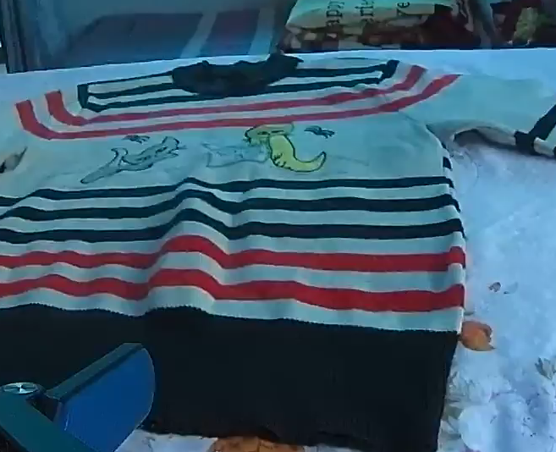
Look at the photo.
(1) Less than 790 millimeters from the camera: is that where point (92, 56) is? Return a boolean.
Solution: false
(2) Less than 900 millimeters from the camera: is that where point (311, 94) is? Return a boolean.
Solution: true
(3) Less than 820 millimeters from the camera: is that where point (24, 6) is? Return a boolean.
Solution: false
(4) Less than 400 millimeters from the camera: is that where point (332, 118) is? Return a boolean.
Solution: false
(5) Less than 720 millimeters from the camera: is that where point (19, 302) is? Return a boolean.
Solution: true
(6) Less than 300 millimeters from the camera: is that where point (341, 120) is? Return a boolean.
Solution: false
